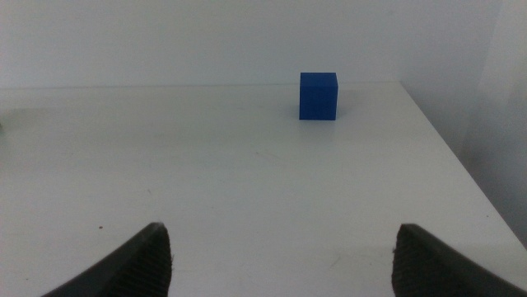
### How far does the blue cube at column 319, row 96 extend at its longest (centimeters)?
6.8 cm

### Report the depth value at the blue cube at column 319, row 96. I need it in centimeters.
49.6 cm

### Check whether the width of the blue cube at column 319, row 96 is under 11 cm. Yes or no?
yes

